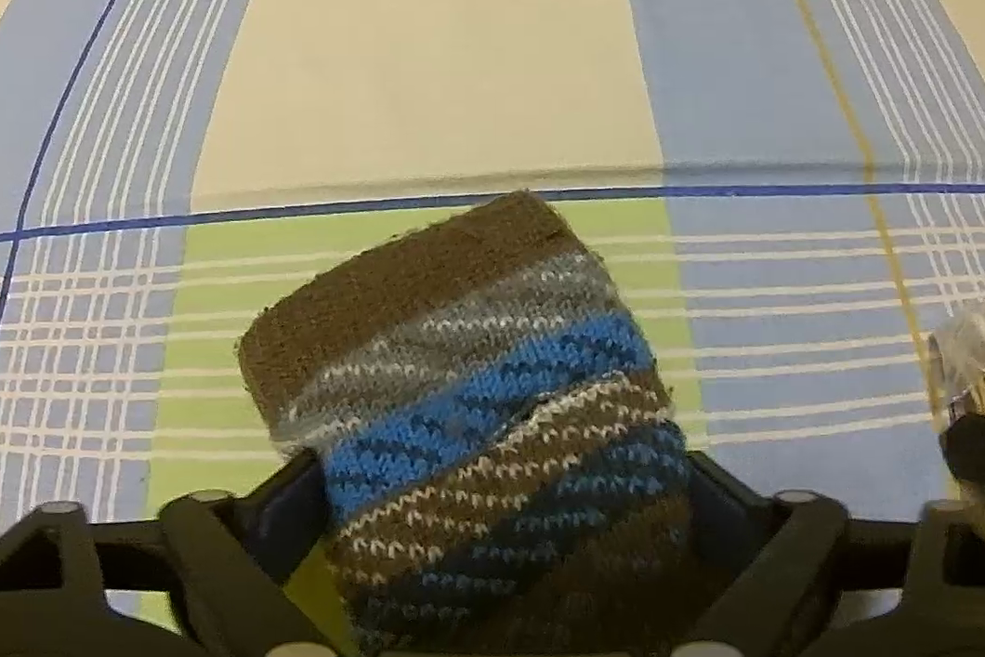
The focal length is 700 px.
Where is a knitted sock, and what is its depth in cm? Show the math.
Position in the image: (468, 377)
Edge pixels: (335, 524), (659, 381)
Size in the image = sqrt((659 - 335)**2 + (524 - 381)**2) = 354 px
True size ~ 7.1 cm
Depth = focal length * true size / size in the image = 700 * 7.1 / 354 = 14.0 cm
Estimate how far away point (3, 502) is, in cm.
15.6
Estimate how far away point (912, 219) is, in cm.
19.3
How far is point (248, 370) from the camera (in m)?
0.153
